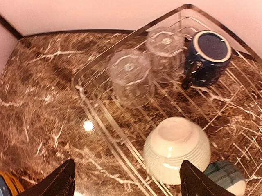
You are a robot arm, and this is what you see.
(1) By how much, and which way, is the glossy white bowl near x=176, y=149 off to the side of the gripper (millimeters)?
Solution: Just about 61 mm to the right.
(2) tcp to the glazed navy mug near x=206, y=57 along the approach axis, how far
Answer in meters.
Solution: Something like 0.145 m.
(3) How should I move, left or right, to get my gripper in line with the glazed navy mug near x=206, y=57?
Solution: Right!
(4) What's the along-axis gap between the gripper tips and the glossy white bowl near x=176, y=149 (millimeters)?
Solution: 56 mm.
